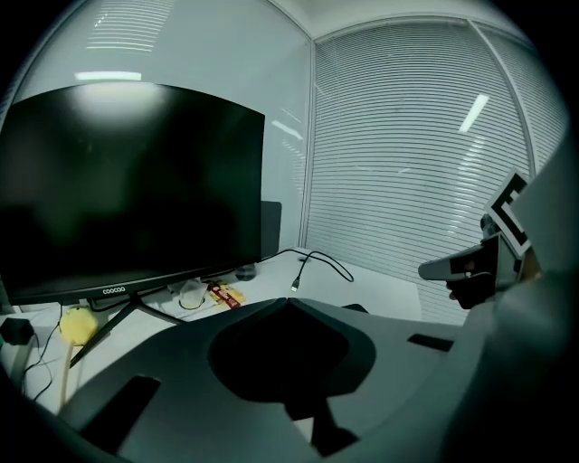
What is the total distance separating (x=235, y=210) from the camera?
25.4 centimetres

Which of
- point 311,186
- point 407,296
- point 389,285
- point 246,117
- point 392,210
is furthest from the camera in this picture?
point 311,186

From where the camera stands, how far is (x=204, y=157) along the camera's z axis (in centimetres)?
19.1

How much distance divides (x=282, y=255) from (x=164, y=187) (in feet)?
1.58

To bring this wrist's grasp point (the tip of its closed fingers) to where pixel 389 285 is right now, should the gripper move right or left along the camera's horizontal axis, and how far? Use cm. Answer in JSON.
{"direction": "right", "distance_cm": 34.3}

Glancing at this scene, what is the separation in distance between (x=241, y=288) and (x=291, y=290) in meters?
0.13

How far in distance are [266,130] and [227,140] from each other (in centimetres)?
32.2

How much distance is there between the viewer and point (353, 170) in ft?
1.83

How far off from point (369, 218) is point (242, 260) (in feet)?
1.76

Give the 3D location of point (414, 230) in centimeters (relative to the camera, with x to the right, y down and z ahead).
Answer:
(49.8, -1.1, 42.6)

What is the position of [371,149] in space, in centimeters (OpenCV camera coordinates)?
(36.2, -36.4, 48.8)

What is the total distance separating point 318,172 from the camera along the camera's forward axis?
674 mm

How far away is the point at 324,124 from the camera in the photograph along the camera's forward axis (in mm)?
603

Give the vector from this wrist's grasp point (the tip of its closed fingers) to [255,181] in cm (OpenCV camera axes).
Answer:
(-7.8, -16.3, 16.7)

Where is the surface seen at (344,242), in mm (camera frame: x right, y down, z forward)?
(270, 49, 632)

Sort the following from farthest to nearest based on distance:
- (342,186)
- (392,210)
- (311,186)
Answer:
1. (311,186)
2. (342,186)
3. (392,210)

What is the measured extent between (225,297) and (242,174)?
0.27 meters

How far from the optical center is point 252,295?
30.7 centimetres

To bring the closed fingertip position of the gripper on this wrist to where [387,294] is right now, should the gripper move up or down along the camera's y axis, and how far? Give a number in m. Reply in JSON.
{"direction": "down", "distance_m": 0.135}

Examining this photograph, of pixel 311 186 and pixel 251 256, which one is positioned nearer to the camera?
pixel 251 256

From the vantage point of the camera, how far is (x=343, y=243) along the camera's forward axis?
0.64 metres

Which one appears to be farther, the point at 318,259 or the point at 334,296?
the point at 318,259

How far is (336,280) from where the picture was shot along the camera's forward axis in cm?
41.3

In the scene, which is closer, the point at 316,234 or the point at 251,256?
the point at 251,256

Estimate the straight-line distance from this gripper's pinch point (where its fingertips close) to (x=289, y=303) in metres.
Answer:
0.01

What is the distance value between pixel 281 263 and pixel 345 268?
0.830 feet

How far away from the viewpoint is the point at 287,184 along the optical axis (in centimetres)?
59.6
